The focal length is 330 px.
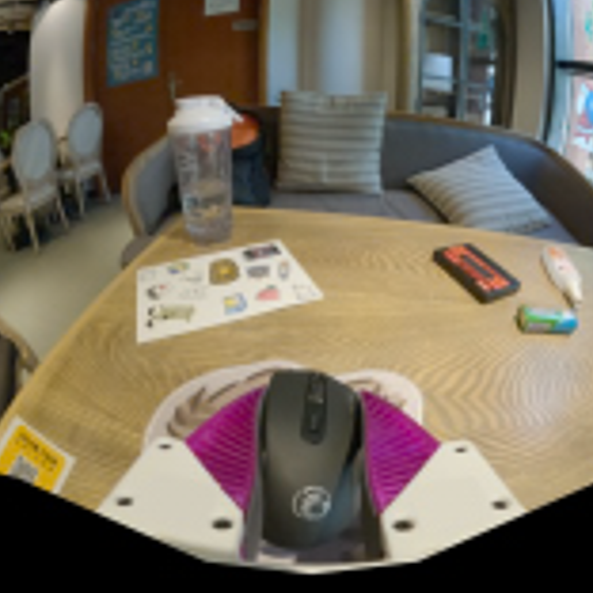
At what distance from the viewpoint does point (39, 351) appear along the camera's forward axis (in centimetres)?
137.4

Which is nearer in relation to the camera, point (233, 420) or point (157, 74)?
point (233, 420)

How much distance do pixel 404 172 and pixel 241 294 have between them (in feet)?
3.846

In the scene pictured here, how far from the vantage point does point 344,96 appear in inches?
46.92

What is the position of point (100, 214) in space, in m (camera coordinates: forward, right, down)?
(2.786, -1.935, -0.761)

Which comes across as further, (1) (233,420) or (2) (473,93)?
(2) (473,93)

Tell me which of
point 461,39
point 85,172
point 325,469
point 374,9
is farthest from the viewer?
point 85,172

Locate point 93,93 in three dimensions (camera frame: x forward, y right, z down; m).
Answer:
(2.379, -2.095, -1.978)

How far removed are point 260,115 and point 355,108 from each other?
1.391 feet

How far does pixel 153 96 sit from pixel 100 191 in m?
1.116

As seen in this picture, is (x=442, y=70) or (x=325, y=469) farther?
(x=442, y=70)

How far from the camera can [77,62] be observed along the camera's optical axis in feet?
6.819

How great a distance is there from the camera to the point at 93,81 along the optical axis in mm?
2290

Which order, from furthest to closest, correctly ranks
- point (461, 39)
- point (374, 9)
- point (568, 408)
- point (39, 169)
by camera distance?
point (39, 169)
point (374, 9)
point (461, 39)
point (568, 408)

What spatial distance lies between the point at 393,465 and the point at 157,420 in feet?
0.751

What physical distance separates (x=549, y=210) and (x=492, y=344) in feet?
4.245

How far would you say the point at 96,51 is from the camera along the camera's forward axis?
6.844 feet

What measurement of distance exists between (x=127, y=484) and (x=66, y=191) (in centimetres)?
375.5

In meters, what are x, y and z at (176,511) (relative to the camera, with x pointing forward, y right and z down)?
(0.069, -0.032, 0.057)

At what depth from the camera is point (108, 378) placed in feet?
0.954

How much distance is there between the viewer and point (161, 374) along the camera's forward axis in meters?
0.300

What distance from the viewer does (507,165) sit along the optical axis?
1211 mm

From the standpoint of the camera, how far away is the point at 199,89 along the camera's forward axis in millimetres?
2458
